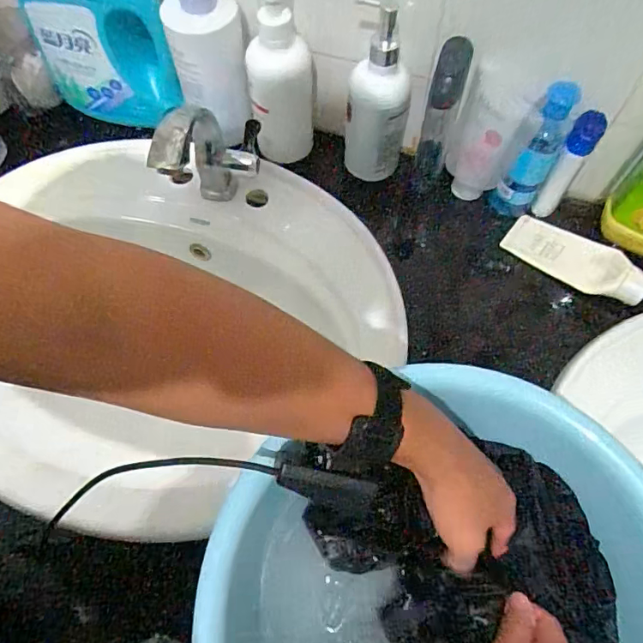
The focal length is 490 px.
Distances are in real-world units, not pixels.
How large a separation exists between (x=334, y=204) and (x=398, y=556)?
1.238 feet

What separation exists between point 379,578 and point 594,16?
49.3 centimetres

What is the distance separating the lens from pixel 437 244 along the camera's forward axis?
62.4 cm

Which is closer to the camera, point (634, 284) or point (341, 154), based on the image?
point (634, 284)

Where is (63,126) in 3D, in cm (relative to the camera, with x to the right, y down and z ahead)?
(-36.4, -27.5, 69.7)

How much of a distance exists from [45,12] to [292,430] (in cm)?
55.6

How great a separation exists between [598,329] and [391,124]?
0.317 metres

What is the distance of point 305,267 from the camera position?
1.901ft

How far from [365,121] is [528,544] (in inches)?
17.89

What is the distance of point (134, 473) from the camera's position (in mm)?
468

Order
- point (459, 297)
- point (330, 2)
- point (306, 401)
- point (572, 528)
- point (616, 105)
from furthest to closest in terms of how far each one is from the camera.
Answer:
point (459, 297), point (330, 2), point (616, 105), point (572, 528), point (306, 401)

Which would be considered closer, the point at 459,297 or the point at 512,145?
the point at 512,145

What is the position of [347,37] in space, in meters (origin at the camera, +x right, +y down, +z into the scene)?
(0.030, -0.331, 0.574)

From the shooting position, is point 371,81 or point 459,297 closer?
point 371,81

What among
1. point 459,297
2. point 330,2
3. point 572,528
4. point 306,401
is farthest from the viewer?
point 459,297

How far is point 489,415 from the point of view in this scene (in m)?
0.402

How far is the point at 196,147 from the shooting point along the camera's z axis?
53.8 cm

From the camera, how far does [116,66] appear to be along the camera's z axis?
0.590 metres

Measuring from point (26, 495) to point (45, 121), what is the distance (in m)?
0.509

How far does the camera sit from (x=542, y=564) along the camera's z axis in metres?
0.396

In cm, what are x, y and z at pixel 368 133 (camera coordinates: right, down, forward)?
(5.4, -21.8, 57.2)

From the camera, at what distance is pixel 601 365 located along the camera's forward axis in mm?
510

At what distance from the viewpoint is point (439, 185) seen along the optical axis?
0.606 metres
